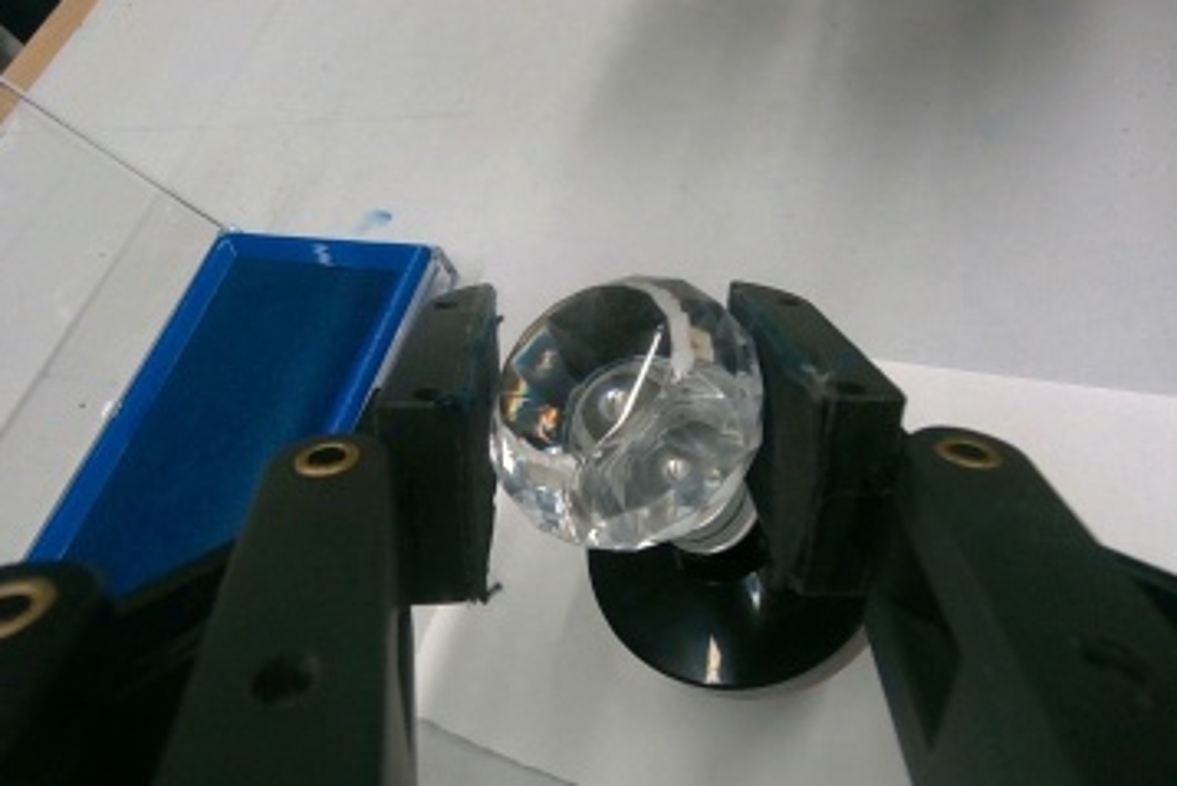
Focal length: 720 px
What distance separates the faceted crystal knob located at (626, 416) from the camera? No need to be exact. Tell me briefly.
Answer:
Approximately 7 centimetres.
Tell me how wide the faceted crystal knob located at (626, 416) is. No need to be exact. Tell me briefly.
Answer:
About 3 centimetres across.
